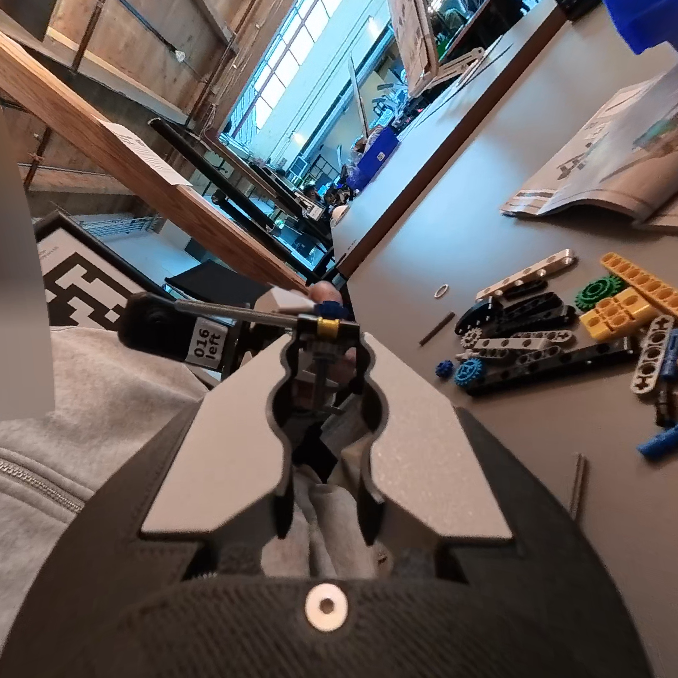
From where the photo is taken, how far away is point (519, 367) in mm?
194

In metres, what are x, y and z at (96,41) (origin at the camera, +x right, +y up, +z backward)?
(-2.240, 2.705, -3.402)

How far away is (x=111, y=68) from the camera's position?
11.860ft

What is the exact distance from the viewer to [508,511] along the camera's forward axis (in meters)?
0.066

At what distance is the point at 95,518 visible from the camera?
0.062 metres

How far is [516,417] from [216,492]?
6.52 inches

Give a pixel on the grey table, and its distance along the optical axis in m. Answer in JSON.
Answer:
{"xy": [534, 439], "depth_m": 0.166}

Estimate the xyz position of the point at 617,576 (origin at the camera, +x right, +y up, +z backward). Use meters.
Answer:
(0.090, -0.077, -0.110)

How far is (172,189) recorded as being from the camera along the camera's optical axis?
1.826m

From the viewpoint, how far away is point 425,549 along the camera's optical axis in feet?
0.203

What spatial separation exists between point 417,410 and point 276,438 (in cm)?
3.7

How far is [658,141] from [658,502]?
0.633ft

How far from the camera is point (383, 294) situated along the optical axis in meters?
0.519

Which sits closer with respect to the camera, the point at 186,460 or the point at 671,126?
the point at 186,460

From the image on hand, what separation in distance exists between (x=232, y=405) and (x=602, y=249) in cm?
23.4

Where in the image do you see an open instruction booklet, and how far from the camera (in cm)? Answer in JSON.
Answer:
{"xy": [634, 165], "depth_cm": 20.6}

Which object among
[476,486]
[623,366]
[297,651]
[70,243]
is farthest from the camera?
[70,243]

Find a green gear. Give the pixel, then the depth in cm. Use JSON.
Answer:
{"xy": [598, 292], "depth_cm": 18.7}

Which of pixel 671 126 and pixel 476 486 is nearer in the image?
pixel 476 486

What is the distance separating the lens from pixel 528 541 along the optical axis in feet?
0.198
